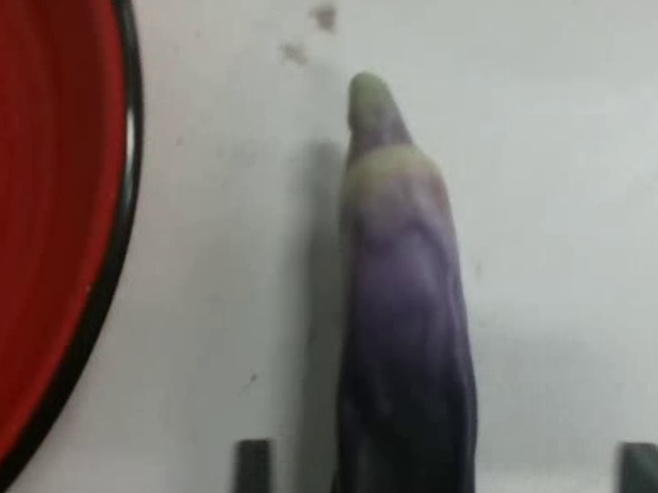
> distance from camera to the spot at pixel (430,32)? I need it in cm.
25.0
> distance from camera to the spot at pixel (111,339)? I need it in cm.
23.5
> distance from camera to the spot at pixel (291,165)? I need it in cm.
24.3
> distance from camera to the spot at pixel (595,356)? I need it in cm.
23.4
> distance from camera to the spot at pixel (104,218)? I need it in cm.
22.0
> distance from camera to the spot at pixel (403,415)? I need it in cm.
19.0
> Can you tell how far the spot at pixel (459,436) is from the camera? I need it in cm.
19.1
